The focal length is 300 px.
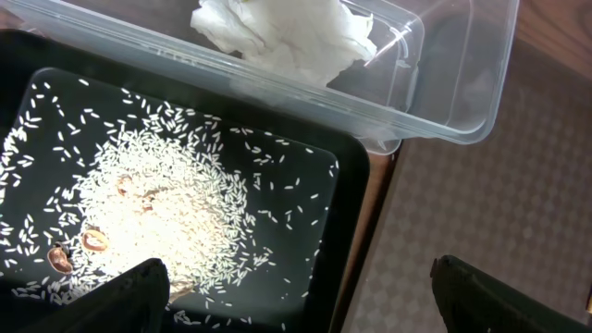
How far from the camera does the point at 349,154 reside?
25.2 centimetres

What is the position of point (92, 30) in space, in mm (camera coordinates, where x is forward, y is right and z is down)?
(149, -103, -68)

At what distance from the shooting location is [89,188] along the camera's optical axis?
225 mm

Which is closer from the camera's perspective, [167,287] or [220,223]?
[167,287]

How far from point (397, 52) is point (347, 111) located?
0.15 meters

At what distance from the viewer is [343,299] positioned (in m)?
0.27

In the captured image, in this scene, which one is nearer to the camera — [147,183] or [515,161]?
[147,183]

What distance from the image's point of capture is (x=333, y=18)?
0.782 ft

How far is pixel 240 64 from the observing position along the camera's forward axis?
0.492ft

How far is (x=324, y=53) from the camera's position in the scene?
24.1cm

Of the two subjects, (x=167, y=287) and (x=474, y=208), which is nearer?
(x=167, y=287)

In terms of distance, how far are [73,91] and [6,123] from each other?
4.9 centimetres

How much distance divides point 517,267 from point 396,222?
0.493 feet

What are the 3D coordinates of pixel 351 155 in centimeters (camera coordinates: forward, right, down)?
(25.1, 4.5, -1.0)

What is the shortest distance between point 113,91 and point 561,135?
446 mm

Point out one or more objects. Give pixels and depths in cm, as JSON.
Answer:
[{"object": "black tray", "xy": [317, 278], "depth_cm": 25.8}, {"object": "rice", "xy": [158, 203], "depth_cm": 23.5}]

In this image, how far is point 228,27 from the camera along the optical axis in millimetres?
223

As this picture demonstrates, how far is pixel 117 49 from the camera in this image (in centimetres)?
17.1
